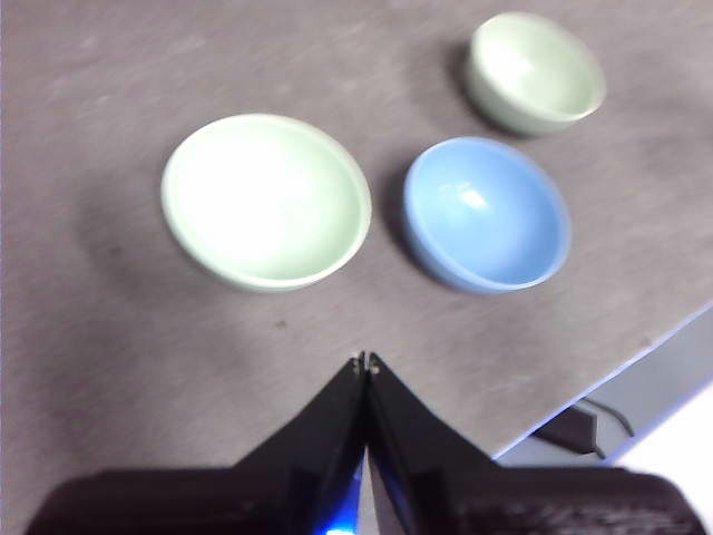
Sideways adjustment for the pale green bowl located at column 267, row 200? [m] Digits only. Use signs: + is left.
+0.076
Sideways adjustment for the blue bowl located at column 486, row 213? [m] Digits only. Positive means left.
-0.108
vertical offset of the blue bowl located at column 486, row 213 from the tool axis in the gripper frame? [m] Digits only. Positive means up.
-0.040
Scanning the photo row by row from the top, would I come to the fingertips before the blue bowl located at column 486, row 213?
no
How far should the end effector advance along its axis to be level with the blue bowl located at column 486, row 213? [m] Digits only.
0.325
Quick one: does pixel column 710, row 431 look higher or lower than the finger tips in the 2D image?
lower
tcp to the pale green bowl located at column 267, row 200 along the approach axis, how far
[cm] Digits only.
27.5
